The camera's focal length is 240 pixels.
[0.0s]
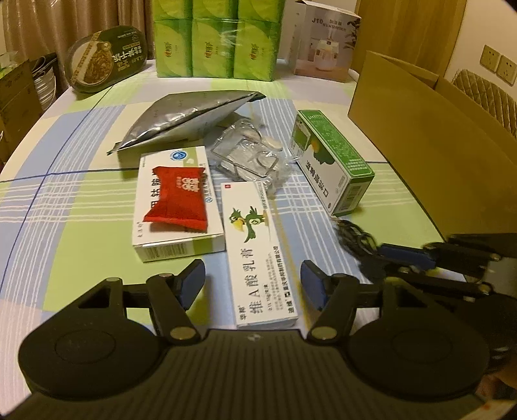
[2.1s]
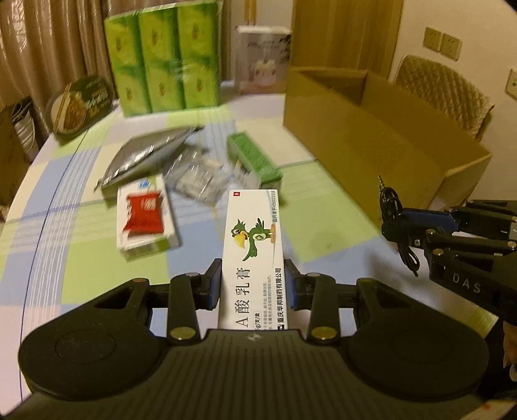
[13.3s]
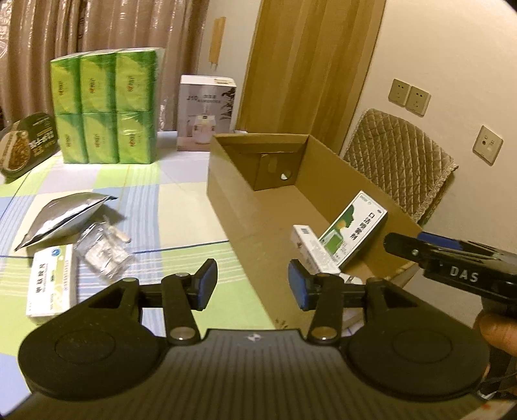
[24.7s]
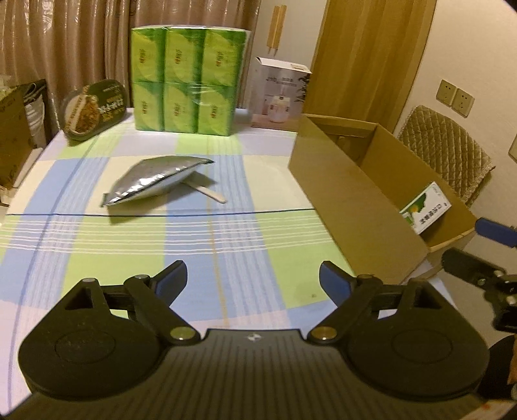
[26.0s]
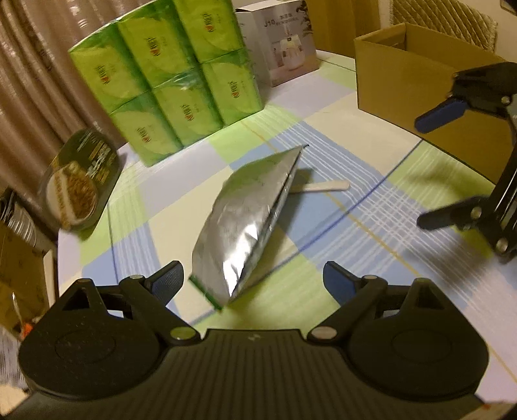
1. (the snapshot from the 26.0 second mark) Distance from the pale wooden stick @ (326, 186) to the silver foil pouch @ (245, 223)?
It's about 0.118 m.
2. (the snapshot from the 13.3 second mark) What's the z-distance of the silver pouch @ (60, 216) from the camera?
About 0.278 m.
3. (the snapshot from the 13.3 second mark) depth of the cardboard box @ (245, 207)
Its depth is about 0.299 m.
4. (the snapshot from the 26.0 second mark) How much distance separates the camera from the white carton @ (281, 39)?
Roughly 0.402 m.
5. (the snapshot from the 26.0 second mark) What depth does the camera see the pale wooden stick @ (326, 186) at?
It's roughly 0.281 m from the lens.
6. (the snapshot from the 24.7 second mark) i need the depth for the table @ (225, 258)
It's about 0.324 m away.
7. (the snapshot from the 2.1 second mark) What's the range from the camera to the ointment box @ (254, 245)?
Around 0.152 m.
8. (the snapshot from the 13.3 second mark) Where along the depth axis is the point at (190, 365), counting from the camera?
Its depth is about 0.048 m.
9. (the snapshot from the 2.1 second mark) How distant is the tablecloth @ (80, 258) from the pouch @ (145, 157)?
Just about 0.170 m.
